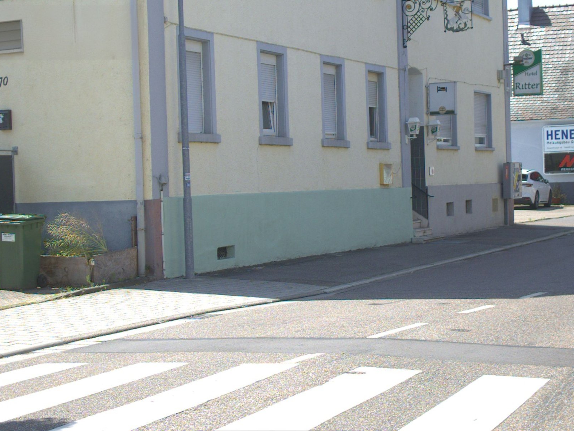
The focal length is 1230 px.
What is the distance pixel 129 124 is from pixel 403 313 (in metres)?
6.49

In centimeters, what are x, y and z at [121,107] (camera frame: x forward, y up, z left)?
(1879, 164, 254)

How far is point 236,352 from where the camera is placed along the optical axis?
11066 millimetres

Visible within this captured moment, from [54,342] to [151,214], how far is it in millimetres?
6143

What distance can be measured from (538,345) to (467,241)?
1758 centimetres

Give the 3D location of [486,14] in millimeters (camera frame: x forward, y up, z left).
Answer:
(33226, 5365, -5375)

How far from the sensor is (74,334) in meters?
13.0

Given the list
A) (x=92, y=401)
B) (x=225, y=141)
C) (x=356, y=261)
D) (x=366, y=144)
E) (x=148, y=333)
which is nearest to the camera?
(x=92, y=401)

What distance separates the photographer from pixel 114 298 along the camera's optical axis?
649 inches

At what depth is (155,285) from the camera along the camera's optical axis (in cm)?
1794

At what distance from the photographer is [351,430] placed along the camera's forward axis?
7.36 metres

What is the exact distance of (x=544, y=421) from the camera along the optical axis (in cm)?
770

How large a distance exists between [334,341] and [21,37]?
10.0 m

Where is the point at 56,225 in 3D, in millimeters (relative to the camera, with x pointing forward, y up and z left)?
(17793, -145, 3347)

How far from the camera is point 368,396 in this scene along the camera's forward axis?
855 cm

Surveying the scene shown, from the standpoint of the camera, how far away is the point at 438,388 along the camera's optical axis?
8.86 metres

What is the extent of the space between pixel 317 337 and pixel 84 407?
3938 mm

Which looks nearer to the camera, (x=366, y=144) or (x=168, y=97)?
(x=168, y=97)

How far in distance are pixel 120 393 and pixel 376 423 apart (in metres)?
2.26

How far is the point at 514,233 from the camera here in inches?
1236

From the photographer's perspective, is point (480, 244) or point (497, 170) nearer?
point (480, 244)

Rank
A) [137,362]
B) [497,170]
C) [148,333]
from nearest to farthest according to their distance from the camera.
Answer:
[137,362]
[148,333]
[497,170]
